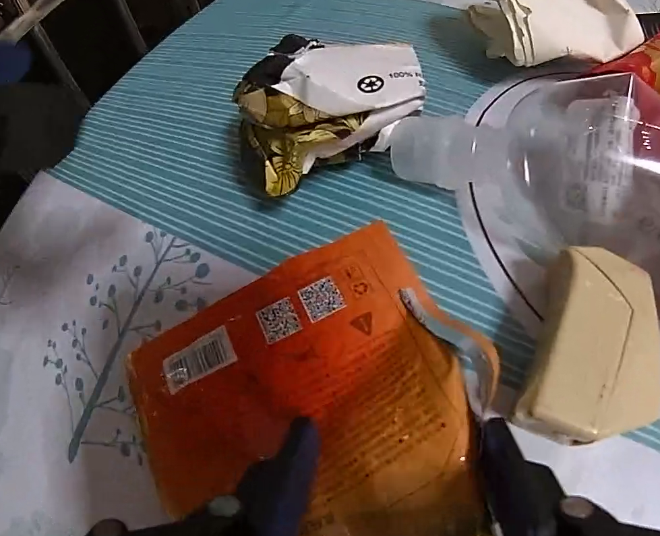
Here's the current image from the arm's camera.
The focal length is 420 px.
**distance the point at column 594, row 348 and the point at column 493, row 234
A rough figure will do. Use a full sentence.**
The distance separating the point at column 594, row 348 and the point at column 493, row 234 is roughly 62 mm.

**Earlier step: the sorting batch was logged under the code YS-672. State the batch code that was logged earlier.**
The batch code logged was YS-672.

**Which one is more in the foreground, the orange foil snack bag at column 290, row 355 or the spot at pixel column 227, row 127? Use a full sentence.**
The nearer to the camera, of the orange foil snack bag at column 290, row 355 and the spot at pixel column 227, row 127, is the orange foil snack bag at column 290, row 355.

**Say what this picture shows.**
The picture shows a gripper reaching toward an orange packet on a patterned table scattered with a crumpled wrapper, a bottle and other items.

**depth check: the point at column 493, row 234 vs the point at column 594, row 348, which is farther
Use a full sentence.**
Checking the point at column 493, row 234 against the point at column 594, row 348, the farther from the camera turns out to be the point at column 493, row 234.

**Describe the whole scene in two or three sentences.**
A table covered with a teal-striped and white surface decorated with a leafy branch holds an orange packet, a crumpled wrapper, a clear bottle and a beige block-like object. A folded cream-colored item and part of a red item sit near the upper right. Dark gripper fingers reach in from the bottom edge, close to the orange packet.

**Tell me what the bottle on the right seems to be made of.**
It seems to be made of clear plastic.

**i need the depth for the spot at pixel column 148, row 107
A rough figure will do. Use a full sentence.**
Measured from the camera, the spot at pixel column 148, row 107 is 231 mm away.

